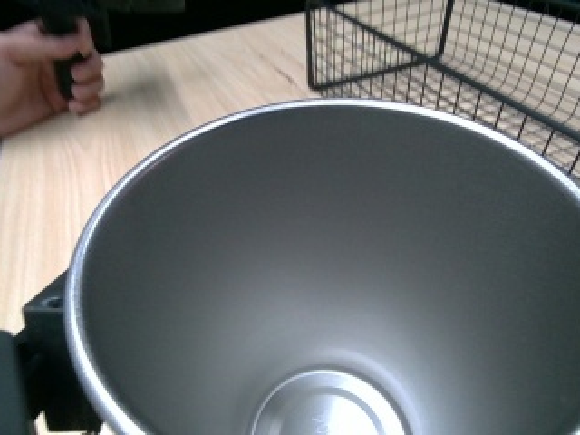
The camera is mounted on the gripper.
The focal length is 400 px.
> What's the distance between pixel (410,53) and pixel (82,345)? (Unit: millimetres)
Approximately 220 mm.
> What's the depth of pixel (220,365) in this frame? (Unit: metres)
Approximately 0.097 m.
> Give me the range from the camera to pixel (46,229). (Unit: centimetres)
Approximately 24.4 cm.
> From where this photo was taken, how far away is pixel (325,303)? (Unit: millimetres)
Approximately 115 mm.
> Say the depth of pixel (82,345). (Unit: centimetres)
Approximately 4.4 cm.
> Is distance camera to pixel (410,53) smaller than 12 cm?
No.
